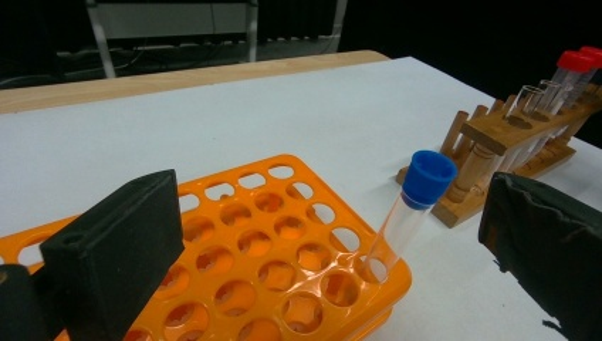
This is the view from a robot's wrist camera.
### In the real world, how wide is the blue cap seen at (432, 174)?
1.5 cm

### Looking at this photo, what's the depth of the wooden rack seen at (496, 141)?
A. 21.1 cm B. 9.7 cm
A

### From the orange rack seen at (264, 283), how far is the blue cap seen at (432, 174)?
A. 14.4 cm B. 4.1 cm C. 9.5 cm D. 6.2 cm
C

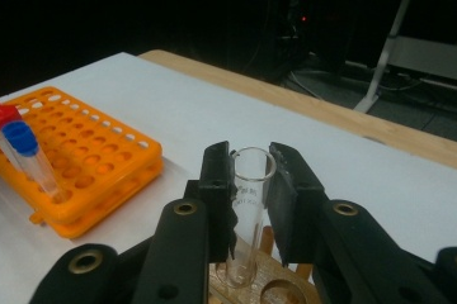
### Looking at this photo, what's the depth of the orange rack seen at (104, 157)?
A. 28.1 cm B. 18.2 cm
A

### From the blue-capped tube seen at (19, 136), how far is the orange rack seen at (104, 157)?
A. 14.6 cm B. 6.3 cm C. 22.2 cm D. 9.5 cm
D

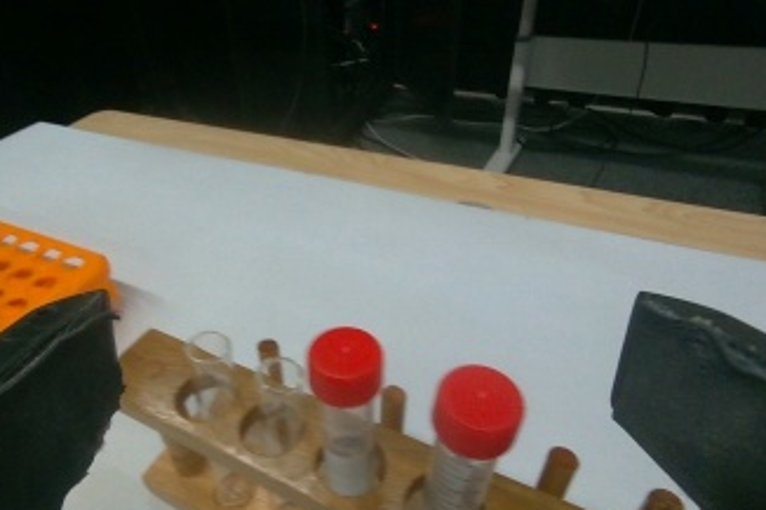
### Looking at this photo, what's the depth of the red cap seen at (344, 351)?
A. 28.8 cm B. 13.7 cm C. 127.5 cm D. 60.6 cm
B

